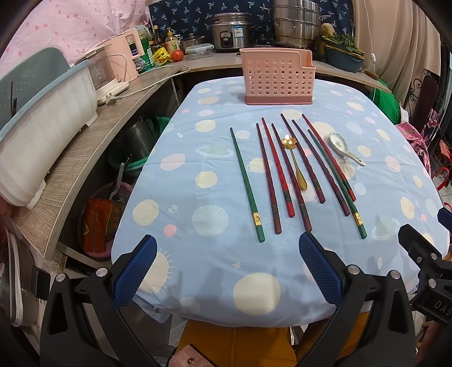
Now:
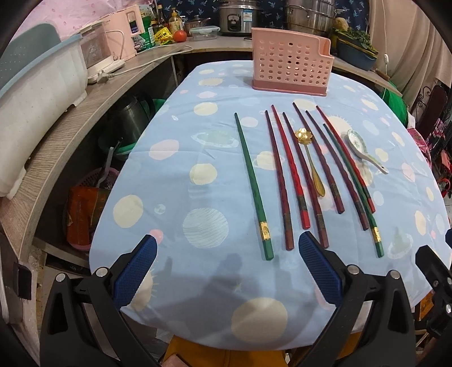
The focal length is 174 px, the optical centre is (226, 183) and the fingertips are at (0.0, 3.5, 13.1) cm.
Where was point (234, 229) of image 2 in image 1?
[233, 220]
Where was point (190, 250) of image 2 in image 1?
[198, 238]
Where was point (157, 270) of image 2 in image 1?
[172, 256]
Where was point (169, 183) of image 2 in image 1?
[179, 188]
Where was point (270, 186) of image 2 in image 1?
[261, 186]
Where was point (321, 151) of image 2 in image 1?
[304, 153]
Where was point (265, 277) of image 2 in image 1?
[259, 256]
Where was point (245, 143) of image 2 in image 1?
[239, 152]
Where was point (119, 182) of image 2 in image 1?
[136, 190]
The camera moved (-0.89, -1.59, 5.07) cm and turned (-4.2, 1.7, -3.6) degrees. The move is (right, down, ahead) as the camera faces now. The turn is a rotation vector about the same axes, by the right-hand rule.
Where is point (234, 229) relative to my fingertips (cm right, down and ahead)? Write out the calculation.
Same point in image 1: (233, 220)
Lens distortion: small
Without the rotation = (233, 220) rotated by (4.2, -1.7, 3.6) degrees = (226, 207)
Shift in y = 207 − 229 = -22 px
Pixels from centre = 207 − 183 = 24 px
Depth = (focal length × move down − pixels from centre × move ahead) ÷ shift = (174 × (-1.59) − 24 × 5.07) ÷ (-22) = (-276.66 − 121.68) ÷ (-22) = -398.34 ÷ (-22) = 18.1 cm
Right of the camera ≈ 0.8 cm
Down from the camera ≈ 5.0 cm
From the fingertips = (right, down, depth) − fingertips = (0.8, 5.0, 18.1) − (0.0, 3.5, 13.1) = (0.8, 1.5, 5.0) cm
Would closing now pinch that exact spot? no
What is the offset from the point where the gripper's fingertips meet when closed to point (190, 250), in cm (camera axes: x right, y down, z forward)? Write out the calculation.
Same point in image 1: (198, 238)
Lens distortion: too large to triangulate
Depth by eye ≈ 16.4 cm
Right of the camera ≈ -3.7 cm
Down from the camera ≈ 6.8 cm
From the fingertips = (right, down, depth) − fingertips = (-3.7, 6.8, 16.4) − (0.0, 3.5, 13.1) = (-3.7, 3.3, 3.3) cm
Would closing now pinch that exact spot? no
